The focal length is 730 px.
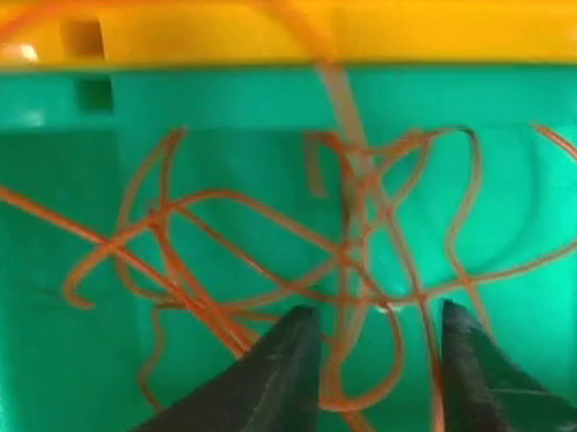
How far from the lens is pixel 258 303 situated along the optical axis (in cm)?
21.3

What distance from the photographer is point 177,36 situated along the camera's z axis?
0.12 m

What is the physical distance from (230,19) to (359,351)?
125 millimetres

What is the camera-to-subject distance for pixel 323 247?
20.6 cm

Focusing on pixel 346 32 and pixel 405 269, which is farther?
pixel 405 269

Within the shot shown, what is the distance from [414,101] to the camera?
0.12 m

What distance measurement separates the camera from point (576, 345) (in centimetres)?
20.7

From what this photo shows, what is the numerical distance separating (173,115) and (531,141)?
10.7 cm

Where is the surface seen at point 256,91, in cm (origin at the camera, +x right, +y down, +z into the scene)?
(-0.5, -2.1, 12.5)

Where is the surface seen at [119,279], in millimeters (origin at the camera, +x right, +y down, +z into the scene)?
(-46, 18, 208)

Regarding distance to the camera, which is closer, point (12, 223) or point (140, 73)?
point (140, 73)

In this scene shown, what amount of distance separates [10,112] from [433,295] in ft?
0.41

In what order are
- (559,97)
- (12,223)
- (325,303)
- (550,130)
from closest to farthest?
1. (559,97)
2. (12,223)
3. (550,130)
4. (325,303)

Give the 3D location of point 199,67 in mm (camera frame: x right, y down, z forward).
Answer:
(-15, -25, 125)

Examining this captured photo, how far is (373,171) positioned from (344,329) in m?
0.05

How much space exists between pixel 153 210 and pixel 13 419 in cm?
7.5

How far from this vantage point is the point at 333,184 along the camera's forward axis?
0.665ft

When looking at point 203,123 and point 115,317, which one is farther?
point 115,317

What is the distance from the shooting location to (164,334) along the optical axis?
0.731ft

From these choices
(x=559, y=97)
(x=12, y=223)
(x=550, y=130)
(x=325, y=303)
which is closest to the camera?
(x=559, y=97)

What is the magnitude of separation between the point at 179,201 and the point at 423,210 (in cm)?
6.8

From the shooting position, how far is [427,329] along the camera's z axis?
0.691ft

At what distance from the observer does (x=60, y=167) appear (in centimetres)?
16.9
